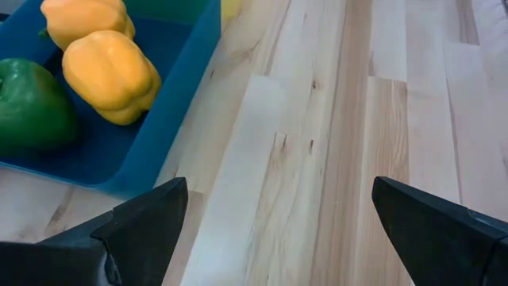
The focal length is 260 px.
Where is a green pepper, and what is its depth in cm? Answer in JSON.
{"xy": [37, 112], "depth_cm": 20.2}
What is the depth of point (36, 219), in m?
0.225
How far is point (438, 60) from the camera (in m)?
0.303
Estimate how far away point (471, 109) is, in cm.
27.0
